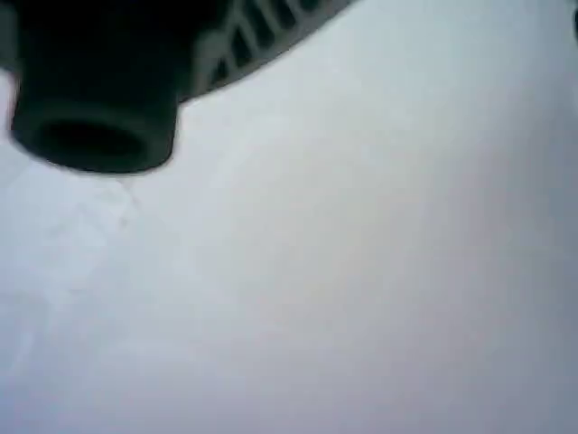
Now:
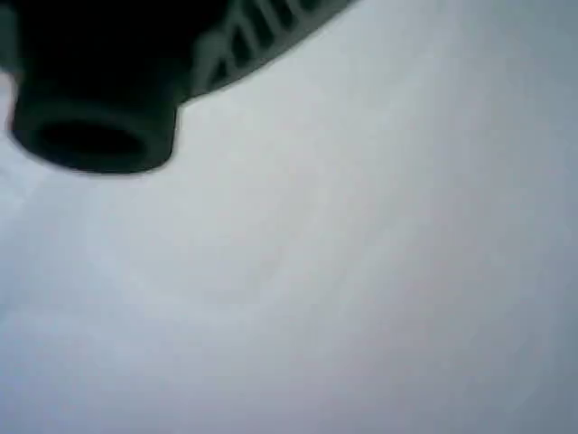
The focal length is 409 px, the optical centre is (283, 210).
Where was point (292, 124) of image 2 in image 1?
[253, 112]
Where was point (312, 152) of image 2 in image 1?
[274, 140]
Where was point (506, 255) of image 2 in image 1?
[472, 240]
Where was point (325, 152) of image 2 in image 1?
[288, 140]
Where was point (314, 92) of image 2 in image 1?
[275, 80]
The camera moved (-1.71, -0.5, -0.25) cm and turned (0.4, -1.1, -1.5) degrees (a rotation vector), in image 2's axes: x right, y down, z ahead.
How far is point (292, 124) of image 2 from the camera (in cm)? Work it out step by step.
Match in image 1: (253, 112)
Lens distortion: small
With the camera's turn undone = (253, 112) rotated by (-0.4, 1.1, 1.5) degrees = (263, 114)
Shift in x = 263 - 292 = -29 px
Pixels from centre = 263 - 283 = -20 px
Depth = (focal length * move right - pixels from centre * move ahead) / shift = (409 * (-1.71) - (-20) * (-0.25)) / (-29) = (-699.39 - 5) / (-29) = -704.39 / (-29) = 24.3 cm
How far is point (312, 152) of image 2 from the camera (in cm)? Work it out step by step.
Match in image 1: (274, 140)
Lens distortion: small
With the camera's turn undone = (274, 140) rotated by (-0.4, 1.1, 1.5) degrees = (284, 143)
Shift in x = 284 - 312 = -28 px
Pixels from centre = 284 - 283 = 1 px
Depth = (focal length * move right - pixels from centre * move ahead) / shift = (409 * (-1.71) - 1 * (-0.25)) / (-28) = (-699.39 - (-0.25)) / (-28) = -699.14 / (-28) = 25.0 cm
